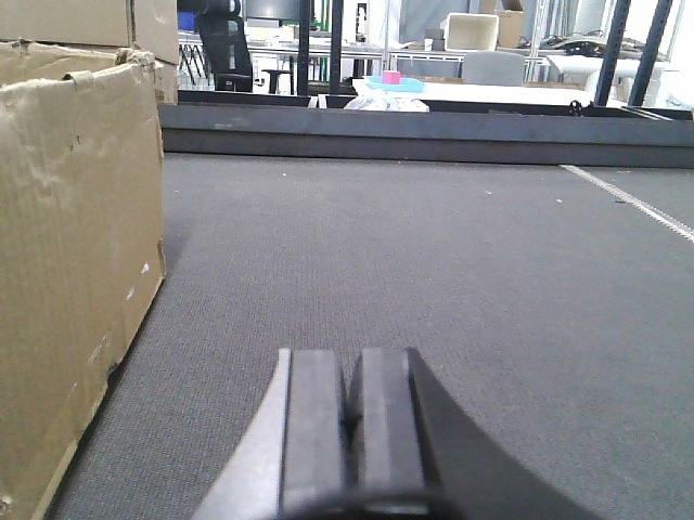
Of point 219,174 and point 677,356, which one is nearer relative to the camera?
point 677,356

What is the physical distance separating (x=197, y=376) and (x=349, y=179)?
1.625 ft

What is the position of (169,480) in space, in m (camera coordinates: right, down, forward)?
(-0.093, 0.126, 0.284)

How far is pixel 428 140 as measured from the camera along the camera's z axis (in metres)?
0.92

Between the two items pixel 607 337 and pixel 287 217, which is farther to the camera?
pixel 287 217

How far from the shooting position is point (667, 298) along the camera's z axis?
1.652 ft

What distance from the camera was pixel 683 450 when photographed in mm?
322

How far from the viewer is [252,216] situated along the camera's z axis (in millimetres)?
649

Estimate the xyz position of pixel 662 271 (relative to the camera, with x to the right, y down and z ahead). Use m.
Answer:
(0.327, 0.029, 0.559)

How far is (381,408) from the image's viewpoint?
92 millimetres

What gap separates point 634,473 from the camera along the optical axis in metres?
0.30

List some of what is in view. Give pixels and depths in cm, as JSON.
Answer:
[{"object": "box", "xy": [64, 272], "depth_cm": 27.1}]

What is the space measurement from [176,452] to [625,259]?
1.622ft

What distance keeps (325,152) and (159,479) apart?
697mm

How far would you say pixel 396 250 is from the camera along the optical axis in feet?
1.87

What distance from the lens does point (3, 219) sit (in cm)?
21.3

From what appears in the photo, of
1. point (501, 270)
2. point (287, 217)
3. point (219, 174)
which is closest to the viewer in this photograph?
point (501, 270)

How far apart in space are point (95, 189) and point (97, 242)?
0.102ft
